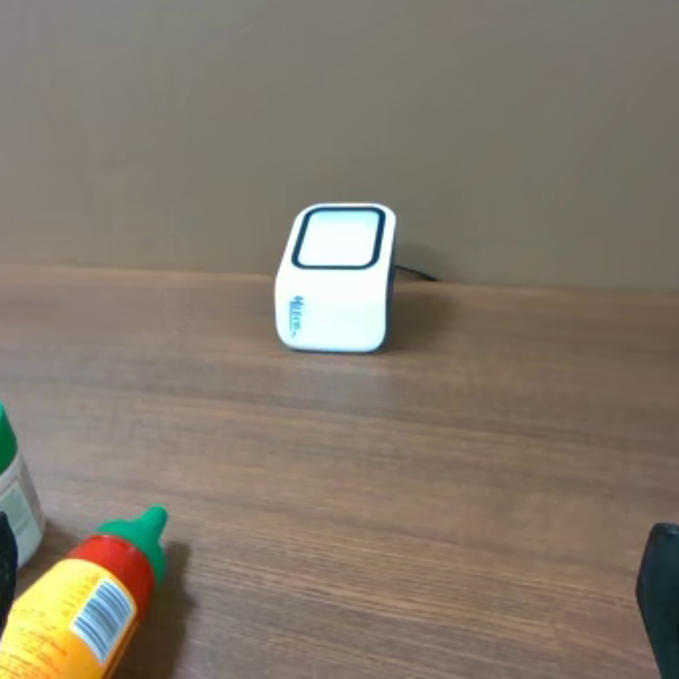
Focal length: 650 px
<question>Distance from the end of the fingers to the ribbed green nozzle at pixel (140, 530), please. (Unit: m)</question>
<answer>About 0.247 m.</answer>
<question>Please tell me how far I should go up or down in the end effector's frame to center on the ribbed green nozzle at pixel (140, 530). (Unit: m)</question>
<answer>Down 0.153 m.</answer>
